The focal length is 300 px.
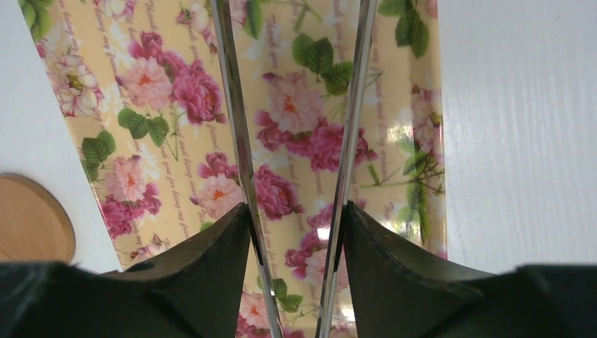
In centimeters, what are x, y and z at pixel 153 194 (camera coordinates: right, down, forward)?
(-9.8, 1.6, 20.5)

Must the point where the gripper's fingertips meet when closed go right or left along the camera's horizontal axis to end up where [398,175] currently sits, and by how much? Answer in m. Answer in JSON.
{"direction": "right", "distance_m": 0.056}

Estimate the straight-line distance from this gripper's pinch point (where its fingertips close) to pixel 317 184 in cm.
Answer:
3.3

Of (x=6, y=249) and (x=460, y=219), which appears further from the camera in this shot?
(x=6, y=249)

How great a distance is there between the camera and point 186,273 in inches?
2.58

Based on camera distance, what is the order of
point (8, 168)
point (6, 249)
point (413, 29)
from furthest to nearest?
1. point (6, 249)
2. point (8, 168)
3. point (413, 29)

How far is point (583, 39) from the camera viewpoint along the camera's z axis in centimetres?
13.4

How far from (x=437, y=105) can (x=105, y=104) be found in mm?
195

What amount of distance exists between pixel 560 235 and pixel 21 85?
0.344 metres

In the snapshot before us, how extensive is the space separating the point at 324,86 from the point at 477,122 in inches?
3.16

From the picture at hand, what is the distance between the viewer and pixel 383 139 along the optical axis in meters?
0.163

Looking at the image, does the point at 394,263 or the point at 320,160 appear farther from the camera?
the point at 320,160

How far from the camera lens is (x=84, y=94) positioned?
190mm

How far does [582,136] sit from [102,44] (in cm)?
26.4

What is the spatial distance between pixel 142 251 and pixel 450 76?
0.230 m

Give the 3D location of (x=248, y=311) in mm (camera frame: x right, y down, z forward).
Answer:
(-37, 102, 222)

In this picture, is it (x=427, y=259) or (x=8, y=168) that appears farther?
(x=8, y=168)

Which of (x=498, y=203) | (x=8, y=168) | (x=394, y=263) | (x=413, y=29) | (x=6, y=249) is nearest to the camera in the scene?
(x=394, y=263)

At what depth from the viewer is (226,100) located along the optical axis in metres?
0.172

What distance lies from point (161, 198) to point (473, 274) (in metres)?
0.192

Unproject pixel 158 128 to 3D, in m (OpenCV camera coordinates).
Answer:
(-0.088, -0.027, 0.188)

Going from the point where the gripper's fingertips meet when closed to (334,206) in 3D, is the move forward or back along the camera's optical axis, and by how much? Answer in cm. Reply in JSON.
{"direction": "forward", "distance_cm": 3.0}

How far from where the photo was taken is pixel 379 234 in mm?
100

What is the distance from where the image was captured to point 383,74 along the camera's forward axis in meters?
0.153

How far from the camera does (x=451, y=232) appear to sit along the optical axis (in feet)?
0.574

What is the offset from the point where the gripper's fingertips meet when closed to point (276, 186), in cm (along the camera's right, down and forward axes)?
(-1.2, -0.9, 3.3)

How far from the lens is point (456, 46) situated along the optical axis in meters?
0.145
